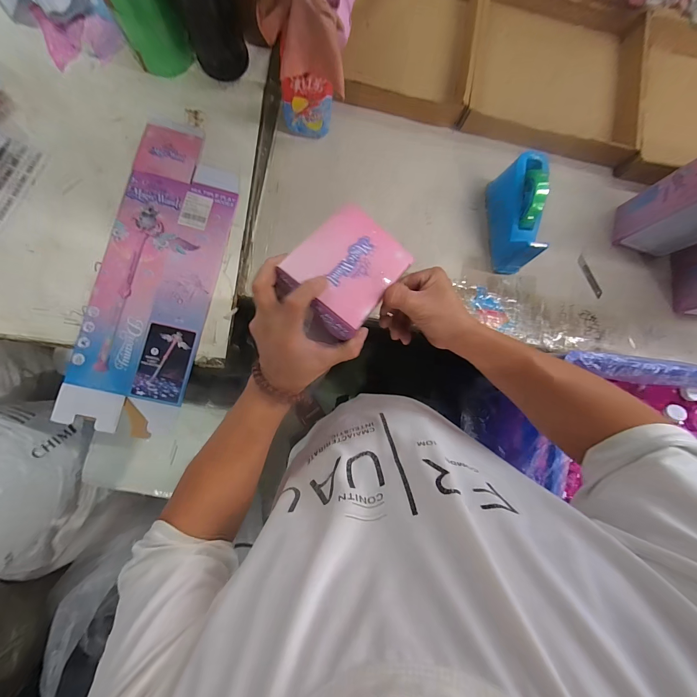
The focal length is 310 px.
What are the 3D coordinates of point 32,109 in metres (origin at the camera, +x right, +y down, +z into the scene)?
(-0.600, -0.453, 0.586)

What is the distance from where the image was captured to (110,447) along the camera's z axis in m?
0.72

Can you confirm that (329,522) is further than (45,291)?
No

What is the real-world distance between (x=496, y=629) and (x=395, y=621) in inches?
1.94

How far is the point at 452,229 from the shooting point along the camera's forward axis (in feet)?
2.10

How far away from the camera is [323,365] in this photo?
1.003 feet

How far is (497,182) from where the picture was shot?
0.64 meters

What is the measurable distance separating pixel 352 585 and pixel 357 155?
708mm

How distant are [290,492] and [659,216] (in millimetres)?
835

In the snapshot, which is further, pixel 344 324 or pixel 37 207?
pixel 37 207

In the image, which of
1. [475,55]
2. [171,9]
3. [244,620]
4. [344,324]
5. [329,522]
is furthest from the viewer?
[475,55]

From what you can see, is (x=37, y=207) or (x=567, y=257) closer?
(x=37, y=207)

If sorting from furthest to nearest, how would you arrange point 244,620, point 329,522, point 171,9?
point 171,9, point 329,522, point 244,620

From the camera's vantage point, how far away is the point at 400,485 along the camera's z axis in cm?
26.2

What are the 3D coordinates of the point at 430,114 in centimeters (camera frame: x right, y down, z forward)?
(17.2, -49.1, 64.8)

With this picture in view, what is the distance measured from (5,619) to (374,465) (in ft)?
3.55

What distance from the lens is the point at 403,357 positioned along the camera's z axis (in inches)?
48.35

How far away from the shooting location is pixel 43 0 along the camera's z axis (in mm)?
600

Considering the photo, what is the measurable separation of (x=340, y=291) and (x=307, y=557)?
0.21 meters

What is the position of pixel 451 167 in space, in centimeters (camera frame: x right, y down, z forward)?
(21.7, -38.2, 65.2)

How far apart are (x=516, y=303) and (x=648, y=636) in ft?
1.98

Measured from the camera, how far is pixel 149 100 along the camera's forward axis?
60.7 cm

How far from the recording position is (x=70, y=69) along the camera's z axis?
0.60m
